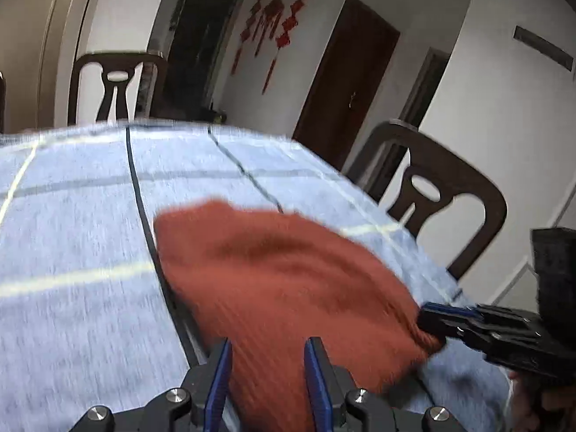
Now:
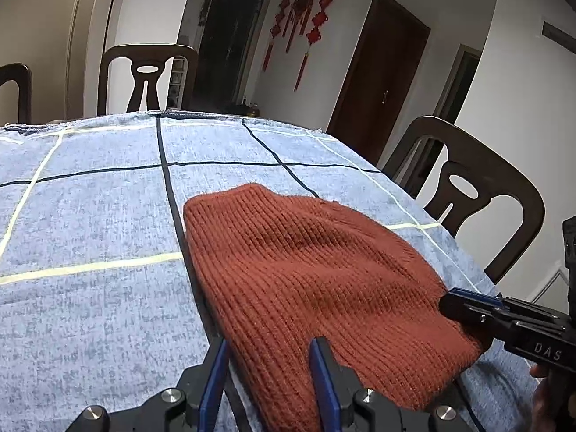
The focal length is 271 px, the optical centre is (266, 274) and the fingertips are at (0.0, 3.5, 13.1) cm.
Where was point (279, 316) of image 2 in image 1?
[250, 320]
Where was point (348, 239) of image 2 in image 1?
[308, 246]
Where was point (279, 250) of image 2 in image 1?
[243, 259]
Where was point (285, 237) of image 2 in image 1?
[248, 247]
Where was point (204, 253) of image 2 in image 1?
[174, 264]
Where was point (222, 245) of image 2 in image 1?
[191, 256]
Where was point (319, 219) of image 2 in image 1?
[280, 229]
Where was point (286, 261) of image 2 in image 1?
[250, 269]
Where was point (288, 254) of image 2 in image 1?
[252, 263]
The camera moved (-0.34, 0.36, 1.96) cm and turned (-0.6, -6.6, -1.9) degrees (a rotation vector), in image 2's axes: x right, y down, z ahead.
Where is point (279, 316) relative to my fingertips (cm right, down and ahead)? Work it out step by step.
Same point in image 1: (250, 320)
Lens distortion: small
Corrected for the turn = (250, 320) rotated by (0.6, 6.6, 1.9) degrees = (280, 317)
Disparity in x = 280 − 279 = 1 px, too small to triangulate
Depth by eye ≈ 13.8 cm
Right of the camera = (x − centre x) × depth / focal length = (279 − 266) × 13.8 / 271 = 0.7 cm
Down from the camera = (y − centre y) × depth / focal length = (316 − 274) × 13.8 / 271 = 2.1 cm
Offset = (right, down, depth) − fingertips = (0.7, 2.1, 13.8) − (0.0, 3.5, 13.1) = (0.7, -1.4, 0.7) cm
If I closed now, would that point be between the fingertips? maybe
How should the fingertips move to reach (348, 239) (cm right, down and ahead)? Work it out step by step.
Same point in image 1: (308, 246)
Lens distortion: small
Corrected for the turn = (308, 246) rotated by (0.6, 6.6, 1.9) degrees = (342, 244)
Disparity in x = 342 − 348 = -6 px, too small to triangulate
Depth by eye ≈ 19.4 cm
Right of the camera ≈ 6.1 cm
Down from the camera ≈ -2.6 cm
Offset = (right, down, depth) − fingertips = (6.1, -2.6, 19.4) − (0.0, 3.5, 13.1) = (6.1, -6.1, 6.3) cm
If I closed now, would that point be between the fingertips? no
